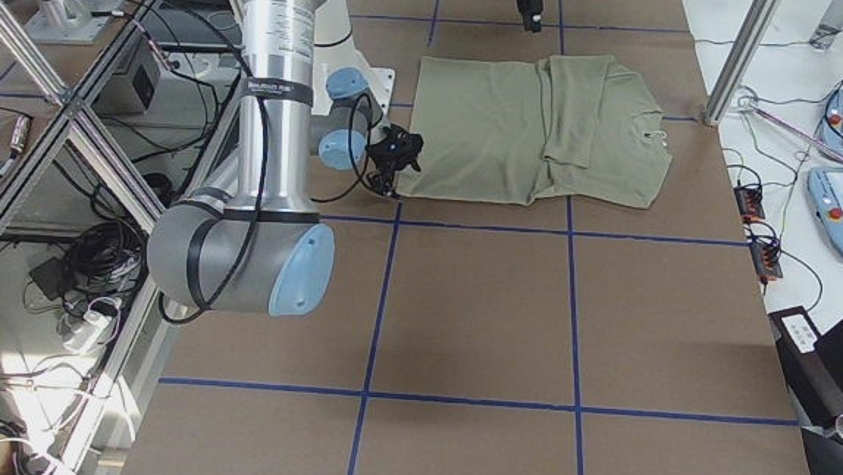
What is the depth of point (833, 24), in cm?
183.6
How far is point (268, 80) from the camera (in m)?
0.641
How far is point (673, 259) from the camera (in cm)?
119.6
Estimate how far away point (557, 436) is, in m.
0.978
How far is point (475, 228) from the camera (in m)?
1.243
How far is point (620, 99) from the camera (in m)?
1.499
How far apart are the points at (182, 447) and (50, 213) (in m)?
1.750
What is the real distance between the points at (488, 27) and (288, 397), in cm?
124.4
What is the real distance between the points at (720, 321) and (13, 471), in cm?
198.4
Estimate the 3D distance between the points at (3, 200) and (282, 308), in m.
1.164
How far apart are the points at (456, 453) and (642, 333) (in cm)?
43.9
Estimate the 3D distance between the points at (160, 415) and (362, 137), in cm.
63.1
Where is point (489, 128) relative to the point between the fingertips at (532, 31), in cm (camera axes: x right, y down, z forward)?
-9.9, 21.1, 12.1
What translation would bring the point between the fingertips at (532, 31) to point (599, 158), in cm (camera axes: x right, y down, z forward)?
17.5, 30.1, 4.5
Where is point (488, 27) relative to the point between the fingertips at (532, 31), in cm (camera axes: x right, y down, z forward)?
-9.4, -15.9, 37.6
